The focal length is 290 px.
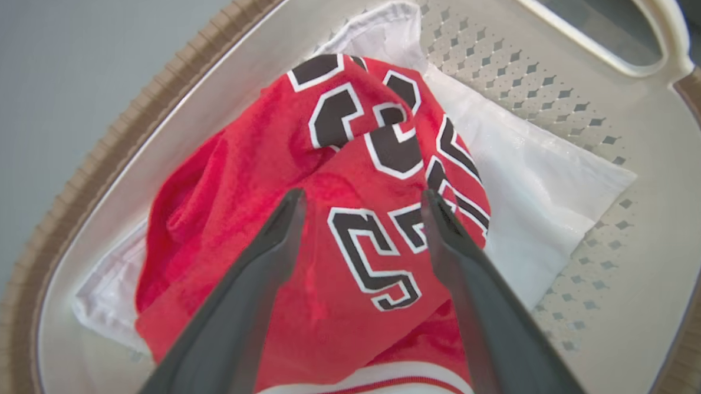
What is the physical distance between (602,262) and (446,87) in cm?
15.9

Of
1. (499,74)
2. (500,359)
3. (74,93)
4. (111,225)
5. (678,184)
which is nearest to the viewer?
(500,359)

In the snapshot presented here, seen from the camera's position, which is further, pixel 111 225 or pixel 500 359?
pixel 111 225

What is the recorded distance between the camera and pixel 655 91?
0.135 m

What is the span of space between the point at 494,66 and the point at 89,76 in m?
0.374

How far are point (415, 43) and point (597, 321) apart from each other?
0.196 metres

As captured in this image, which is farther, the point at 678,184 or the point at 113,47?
the point at 113,47

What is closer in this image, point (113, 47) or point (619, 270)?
point (619, 270)

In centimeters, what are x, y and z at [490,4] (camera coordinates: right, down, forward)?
(8.1, -11.2, 15.8)

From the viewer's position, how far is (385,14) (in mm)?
167

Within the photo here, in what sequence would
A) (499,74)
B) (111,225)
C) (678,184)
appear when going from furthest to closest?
1. (499,74)
2. (678,184)
3. (111,225)

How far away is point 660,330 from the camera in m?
0.125

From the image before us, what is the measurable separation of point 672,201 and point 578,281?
0.068 meters

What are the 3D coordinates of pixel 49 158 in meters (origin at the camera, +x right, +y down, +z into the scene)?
(-0.291, -0.036, 0.268)

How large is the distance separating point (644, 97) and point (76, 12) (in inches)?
19.32

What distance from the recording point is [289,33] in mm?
135

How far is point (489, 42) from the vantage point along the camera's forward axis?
0.590 feet

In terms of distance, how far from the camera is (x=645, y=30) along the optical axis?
0.121 m

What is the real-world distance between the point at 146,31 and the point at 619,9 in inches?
14.99

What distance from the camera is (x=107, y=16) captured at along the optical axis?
0.282m

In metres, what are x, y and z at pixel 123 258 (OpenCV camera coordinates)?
(-0.102, 0.028, 0.130)

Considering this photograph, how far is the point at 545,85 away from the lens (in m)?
0.178

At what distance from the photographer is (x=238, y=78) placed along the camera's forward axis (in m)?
0.127
